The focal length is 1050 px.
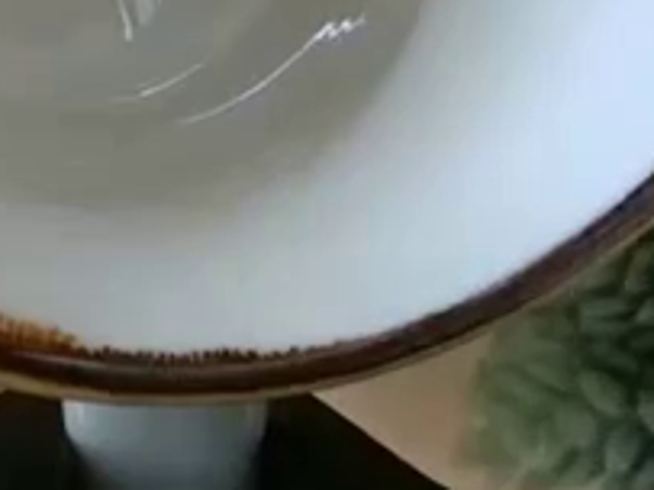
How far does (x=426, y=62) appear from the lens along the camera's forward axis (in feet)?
0.320

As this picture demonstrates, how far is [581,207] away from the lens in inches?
3.07

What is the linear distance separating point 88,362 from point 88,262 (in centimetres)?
1.2

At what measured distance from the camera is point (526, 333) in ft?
0.459

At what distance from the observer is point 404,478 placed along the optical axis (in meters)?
0.082

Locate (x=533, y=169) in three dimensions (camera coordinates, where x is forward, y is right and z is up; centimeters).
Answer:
(8.3, 1.4, 0.6)

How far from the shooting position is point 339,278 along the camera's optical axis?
0.262ft

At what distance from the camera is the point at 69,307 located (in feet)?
0.239

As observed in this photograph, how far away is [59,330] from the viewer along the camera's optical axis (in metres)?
0.070

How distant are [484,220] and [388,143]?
0.050 ft

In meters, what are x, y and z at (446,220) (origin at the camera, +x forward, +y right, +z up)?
(0.083, 0.008, 0.002)

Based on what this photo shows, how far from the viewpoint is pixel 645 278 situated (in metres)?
0.130

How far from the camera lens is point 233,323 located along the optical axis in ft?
0.249

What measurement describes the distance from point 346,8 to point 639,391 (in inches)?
2.40

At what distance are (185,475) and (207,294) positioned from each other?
0.048 feet

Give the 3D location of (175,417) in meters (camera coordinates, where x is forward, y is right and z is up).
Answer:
(0.080, -0.012, -0.013)
